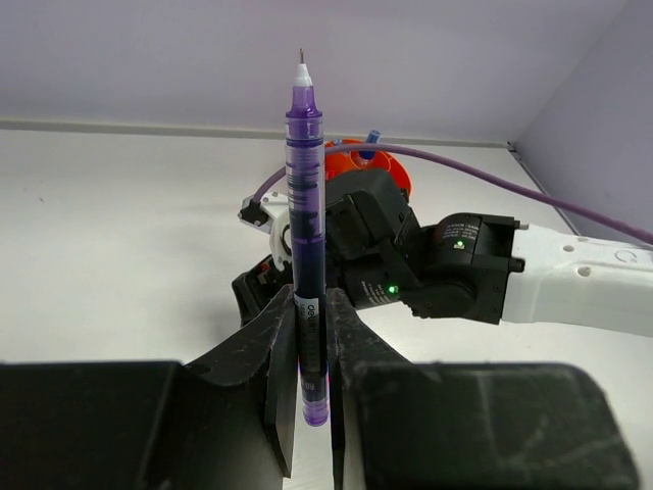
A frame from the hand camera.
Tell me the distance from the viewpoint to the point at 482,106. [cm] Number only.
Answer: 84.7
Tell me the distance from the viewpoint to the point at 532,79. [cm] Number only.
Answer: 82.5
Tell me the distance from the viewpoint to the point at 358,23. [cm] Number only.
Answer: 61.8
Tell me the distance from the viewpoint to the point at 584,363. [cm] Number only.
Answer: 59.9
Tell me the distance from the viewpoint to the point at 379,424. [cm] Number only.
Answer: 3.2
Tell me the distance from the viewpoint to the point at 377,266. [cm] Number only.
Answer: 31.9
